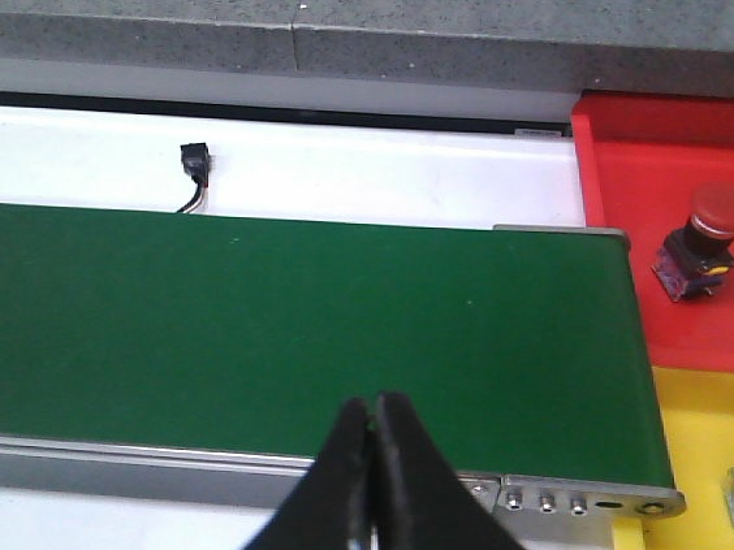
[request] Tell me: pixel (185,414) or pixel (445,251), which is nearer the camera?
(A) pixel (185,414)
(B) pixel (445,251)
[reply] A
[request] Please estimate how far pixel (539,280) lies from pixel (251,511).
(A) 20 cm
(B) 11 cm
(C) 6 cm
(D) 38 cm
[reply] A
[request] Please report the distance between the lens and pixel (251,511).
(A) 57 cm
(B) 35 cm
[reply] B
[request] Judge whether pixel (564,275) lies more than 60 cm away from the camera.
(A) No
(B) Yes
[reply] A
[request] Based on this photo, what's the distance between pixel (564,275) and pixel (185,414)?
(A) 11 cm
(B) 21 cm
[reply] B
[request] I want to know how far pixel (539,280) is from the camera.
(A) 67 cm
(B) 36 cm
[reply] B
